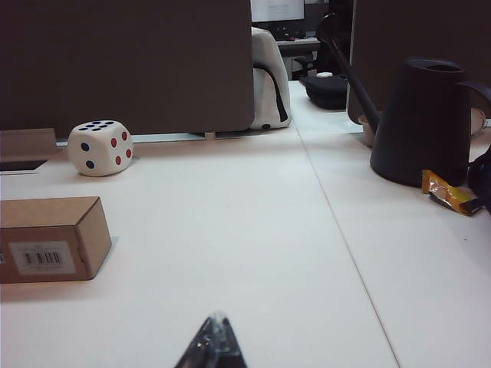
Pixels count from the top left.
jaw tips to the box near <49, 238> forward along the gripper's pointing direction: 7.9 in
the box near <49, 238> left-right relation to gripper: Left
